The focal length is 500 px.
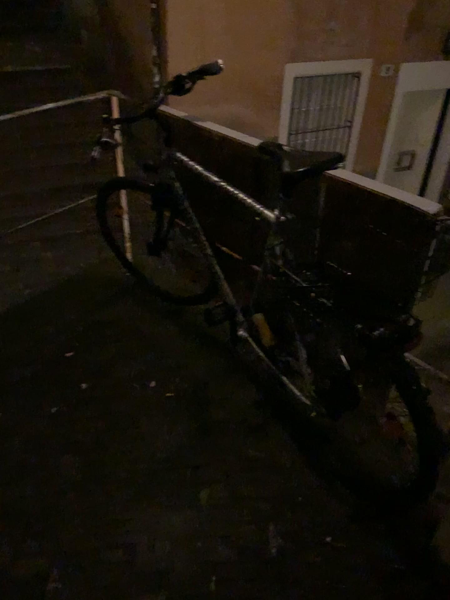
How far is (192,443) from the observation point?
1769mm

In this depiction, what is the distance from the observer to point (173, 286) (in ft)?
8.00

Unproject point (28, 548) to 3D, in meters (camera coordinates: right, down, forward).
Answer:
(-0.56, 0.73, 1.42)

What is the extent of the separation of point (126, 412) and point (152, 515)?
0.44 metres

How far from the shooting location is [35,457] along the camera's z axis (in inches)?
66.7

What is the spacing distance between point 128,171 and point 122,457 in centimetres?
112

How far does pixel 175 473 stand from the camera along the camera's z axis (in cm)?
166

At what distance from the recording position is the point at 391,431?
145 centimetres

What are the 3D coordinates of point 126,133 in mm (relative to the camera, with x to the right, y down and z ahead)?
(-375, -616, 1920)

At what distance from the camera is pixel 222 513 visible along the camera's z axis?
1542 millimetres

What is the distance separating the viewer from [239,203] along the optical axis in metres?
1.97

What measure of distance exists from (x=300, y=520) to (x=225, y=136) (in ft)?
4.42

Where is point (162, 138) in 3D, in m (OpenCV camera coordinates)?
(-0.22, -0.56, 1.78)

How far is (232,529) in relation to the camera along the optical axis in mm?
1499

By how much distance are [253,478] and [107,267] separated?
4.95 ft

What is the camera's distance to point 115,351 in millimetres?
2156
